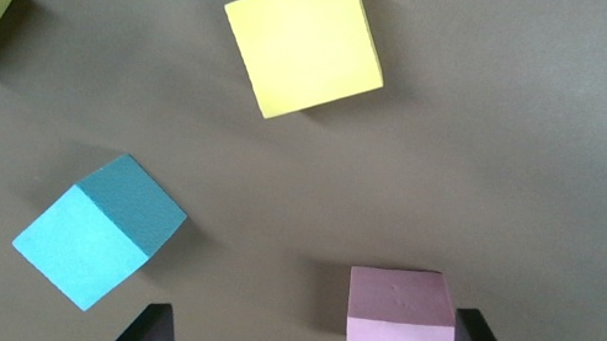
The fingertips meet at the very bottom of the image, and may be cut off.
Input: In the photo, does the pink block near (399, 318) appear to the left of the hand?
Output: No.
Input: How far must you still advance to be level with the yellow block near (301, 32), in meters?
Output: 0.077 meters.
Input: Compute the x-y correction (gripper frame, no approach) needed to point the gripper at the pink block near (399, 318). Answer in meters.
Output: Right 0.042 meters and down 0.046 meters.
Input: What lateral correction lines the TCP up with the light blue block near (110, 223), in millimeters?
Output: Left 124 millimeters.
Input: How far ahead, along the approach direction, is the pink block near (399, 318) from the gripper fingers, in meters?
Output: 0.113 meters.
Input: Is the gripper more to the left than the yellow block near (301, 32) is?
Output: No.
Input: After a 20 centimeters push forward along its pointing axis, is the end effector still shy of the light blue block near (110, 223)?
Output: No.
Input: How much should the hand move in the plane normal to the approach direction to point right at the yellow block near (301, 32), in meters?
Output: Left 0.011 meters and up 0.114 meters.
